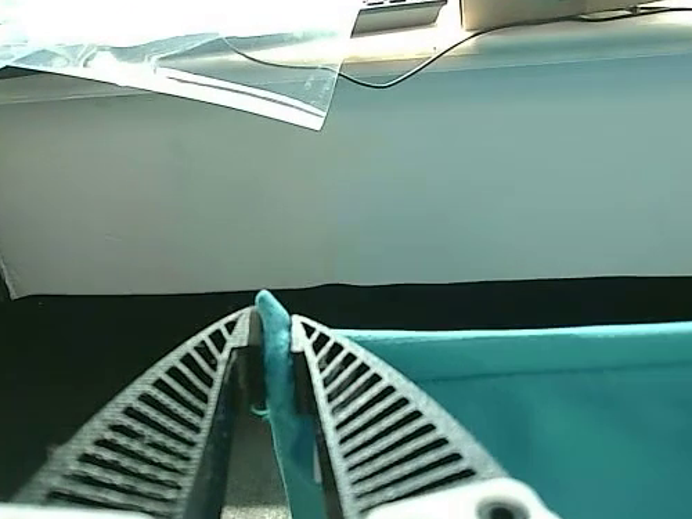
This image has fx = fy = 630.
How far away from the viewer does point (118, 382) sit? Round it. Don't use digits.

Sixty-four centimetres.

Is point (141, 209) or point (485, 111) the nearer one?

Point (485, 111).

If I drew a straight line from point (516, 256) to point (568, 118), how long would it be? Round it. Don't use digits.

Fifteen centimetres.

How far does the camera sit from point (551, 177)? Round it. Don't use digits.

Sixty centimetres.

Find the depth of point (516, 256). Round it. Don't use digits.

Sixty-five centimetres.

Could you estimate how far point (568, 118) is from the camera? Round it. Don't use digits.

Fifty-seven centimetres.

